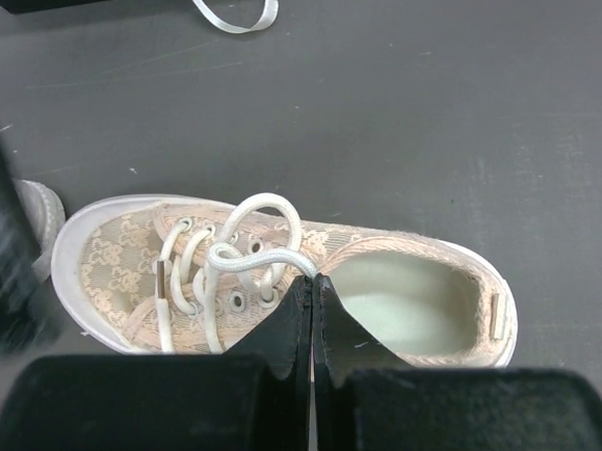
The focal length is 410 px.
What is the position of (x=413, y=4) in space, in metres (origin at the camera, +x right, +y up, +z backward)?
(0.074, 0.146, -0.268)

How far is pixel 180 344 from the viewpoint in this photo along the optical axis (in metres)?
0.20

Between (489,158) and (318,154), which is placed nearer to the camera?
(489,158)

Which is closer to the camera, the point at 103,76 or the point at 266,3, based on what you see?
the point at 266,3

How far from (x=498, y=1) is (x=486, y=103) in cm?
7.1

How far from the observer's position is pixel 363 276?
0.19 m

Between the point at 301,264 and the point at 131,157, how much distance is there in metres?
0.19

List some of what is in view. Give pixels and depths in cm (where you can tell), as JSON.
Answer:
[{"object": "lace", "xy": [255, 257]}, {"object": "shoe", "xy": [409, 296], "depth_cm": 18.6}]

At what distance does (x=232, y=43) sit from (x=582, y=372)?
0.970 feet

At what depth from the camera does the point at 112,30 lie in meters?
0.32

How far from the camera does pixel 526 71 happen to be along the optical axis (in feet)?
0.79

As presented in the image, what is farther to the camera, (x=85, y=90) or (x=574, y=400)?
(x=85, y=90)

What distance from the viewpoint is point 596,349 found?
20.0cm

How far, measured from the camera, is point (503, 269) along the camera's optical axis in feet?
0.72

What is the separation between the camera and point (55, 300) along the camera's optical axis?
0.901ft

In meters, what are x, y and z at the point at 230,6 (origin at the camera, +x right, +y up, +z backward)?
(-0.052, 0.160, -0.300)

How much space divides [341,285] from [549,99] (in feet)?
0.56

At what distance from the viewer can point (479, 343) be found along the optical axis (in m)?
0.13
